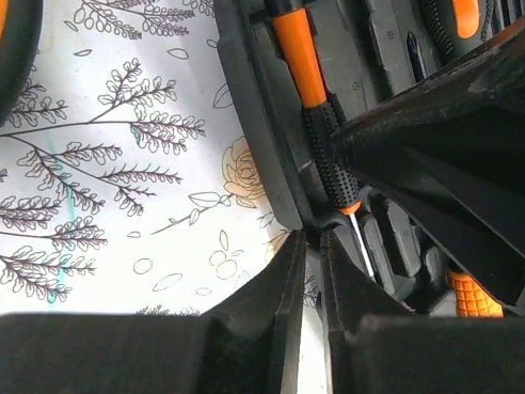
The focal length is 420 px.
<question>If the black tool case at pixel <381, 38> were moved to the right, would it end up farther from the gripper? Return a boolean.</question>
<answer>true</answer>
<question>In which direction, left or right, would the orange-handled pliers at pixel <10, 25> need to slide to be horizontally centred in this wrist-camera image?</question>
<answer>right</answer>
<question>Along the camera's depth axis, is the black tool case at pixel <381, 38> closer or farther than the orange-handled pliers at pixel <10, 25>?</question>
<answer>farther</answer>
